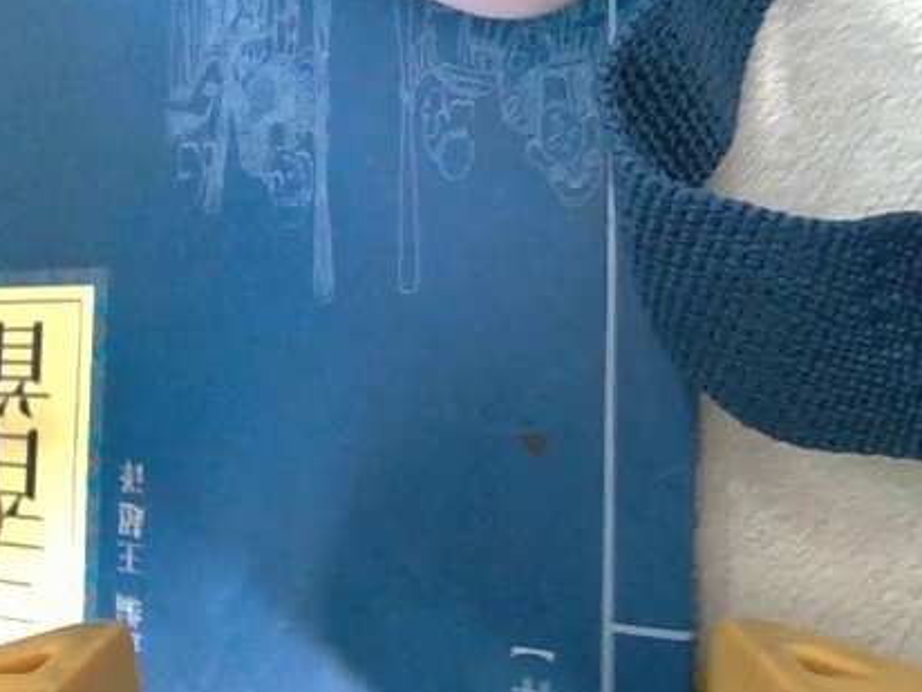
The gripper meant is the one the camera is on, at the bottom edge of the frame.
- How far does the arm still need to advance before the fingertips are even with the dark-blue book @ <249, 254>?
- 42 millimetres.
- Does the dark-blue book @ <249, 254> appear on the left or right relative to the tool tip?
- Left.
- how far up or down should you move the gripper, in its own frame, to line up on the dark-blue book @ <249, 254>?
- Up 33 millimetres.
